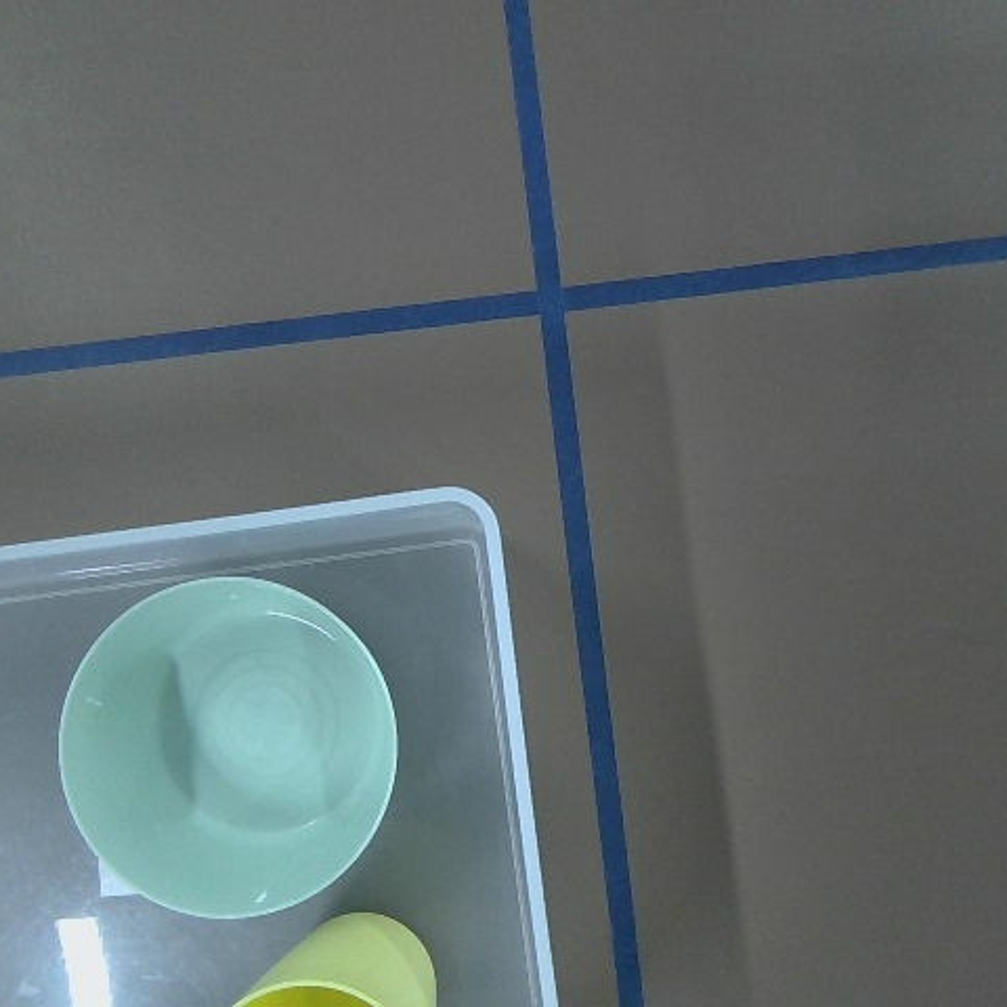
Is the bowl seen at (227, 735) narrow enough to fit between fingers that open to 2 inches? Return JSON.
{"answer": false}

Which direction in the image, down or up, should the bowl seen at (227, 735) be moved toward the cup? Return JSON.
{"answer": "down"}

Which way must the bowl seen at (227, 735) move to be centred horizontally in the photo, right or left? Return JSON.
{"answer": "right"}

